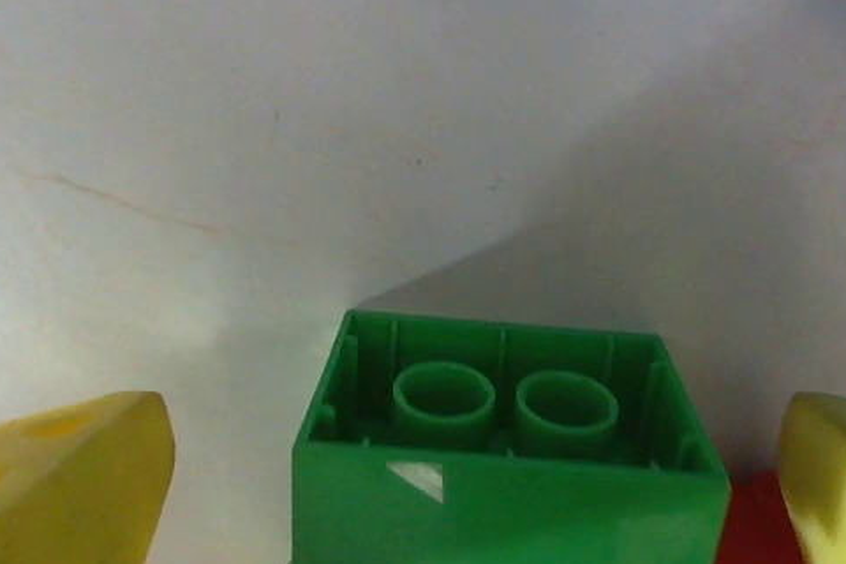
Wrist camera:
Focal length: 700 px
Is the green lego brick near 480,460 inside 0.9 cm of the manipulator's finger tips?
Answer:
no
